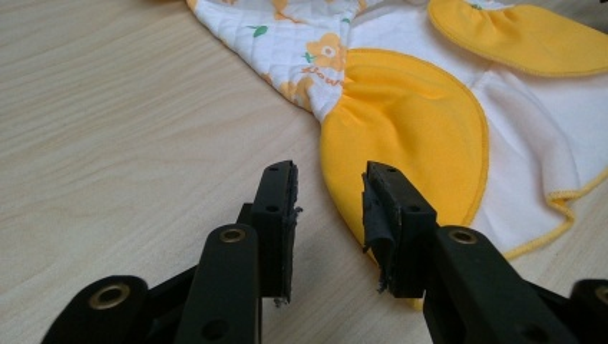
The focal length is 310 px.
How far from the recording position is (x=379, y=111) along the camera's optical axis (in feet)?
0.51

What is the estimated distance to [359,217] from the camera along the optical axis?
4.91 inches

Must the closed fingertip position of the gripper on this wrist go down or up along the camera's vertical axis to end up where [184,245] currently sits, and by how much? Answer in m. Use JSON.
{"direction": "down", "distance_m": 0.022}

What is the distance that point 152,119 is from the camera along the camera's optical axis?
0.15m

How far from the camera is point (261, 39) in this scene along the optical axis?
0.18 m

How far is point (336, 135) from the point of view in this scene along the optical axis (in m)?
0.15

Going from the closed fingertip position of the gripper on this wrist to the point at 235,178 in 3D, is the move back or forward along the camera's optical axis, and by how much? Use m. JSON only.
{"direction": "forward", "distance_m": 0.026}

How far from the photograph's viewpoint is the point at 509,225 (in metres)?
0.13

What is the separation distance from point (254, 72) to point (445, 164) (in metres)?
0.11

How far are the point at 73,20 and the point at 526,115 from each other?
0.27 m

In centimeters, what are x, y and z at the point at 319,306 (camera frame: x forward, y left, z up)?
(11.2, -0.6, -4.9)

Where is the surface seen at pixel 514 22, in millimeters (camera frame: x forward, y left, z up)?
(210, -144, 102)

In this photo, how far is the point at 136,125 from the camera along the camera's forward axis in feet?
0.49

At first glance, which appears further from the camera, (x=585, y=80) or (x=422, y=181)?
(x=585, y=80)

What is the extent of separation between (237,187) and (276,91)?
2.49 inches

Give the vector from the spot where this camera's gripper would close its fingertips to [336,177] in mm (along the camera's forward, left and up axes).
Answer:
(22, -4, 4)

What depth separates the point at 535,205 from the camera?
0.14 m

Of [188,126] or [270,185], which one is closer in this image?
[270,185]

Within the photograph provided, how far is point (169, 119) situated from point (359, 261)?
0.11 m

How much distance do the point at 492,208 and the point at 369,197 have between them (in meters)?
0.08

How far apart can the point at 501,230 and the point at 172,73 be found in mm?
180

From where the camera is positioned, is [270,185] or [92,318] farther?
[270,185]

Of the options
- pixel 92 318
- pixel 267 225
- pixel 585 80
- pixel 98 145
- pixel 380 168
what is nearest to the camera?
pixel 92 318

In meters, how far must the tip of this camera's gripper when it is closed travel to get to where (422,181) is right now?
0.04

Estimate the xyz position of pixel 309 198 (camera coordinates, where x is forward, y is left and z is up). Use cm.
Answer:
(13.6, -0.3, -1.2)

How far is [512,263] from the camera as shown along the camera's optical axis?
0.13 m

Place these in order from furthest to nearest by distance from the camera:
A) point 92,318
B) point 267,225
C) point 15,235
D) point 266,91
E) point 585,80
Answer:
point 585,80 > point 266,91 > point 15,235 > point 267,225 > point 92,318
